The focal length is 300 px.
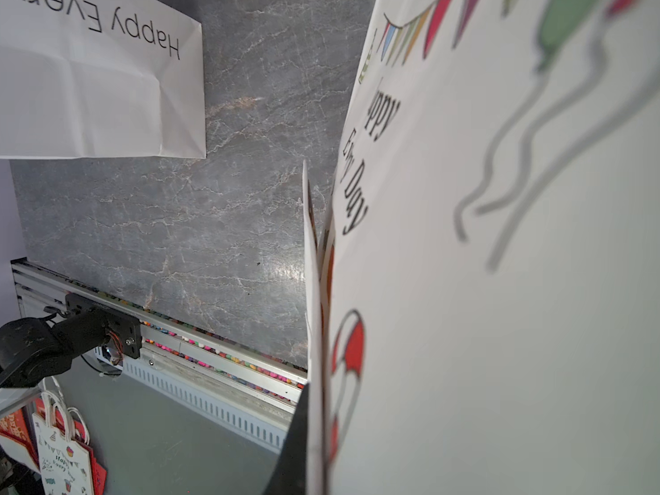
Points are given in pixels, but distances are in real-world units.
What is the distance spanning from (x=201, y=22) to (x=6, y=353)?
19.39 inches

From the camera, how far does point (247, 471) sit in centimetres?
47.2

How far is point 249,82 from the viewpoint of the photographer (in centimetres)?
32.6

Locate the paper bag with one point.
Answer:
[536, 296]

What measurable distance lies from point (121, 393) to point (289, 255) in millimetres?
479

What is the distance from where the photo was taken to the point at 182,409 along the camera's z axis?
0.50m

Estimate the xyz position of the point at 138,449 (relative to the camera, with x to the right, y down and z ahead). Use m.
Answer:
(-0.373, 0.363, 0.583)

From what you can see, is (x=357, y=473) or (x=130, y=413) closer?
(x=357, y=473)

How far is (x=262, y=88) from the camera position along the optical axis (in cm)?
32.2

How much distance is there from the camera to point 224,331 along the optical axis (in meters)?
0.43

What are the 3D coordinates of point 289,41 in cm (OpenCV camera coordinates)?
(-4.2, -19.8, 29.9)

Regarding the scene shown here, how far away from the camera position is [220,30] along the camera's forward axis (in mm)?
325

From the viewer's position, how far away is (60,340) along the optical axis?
458mm

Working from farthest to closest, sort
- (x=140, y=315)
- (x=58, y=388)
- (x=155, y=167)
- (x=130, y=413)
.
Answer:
(x=58, y=388) → (x=130, y=413) → (x=140, y=315) → (x=155, y=167)

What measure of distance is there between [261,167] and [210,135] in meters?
0.08

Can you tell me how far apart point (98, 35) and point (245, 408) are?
44.3 cm

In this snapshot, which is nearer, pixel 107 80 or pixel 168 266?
pixel 107 80

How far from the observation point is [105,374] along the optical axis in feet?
1.88
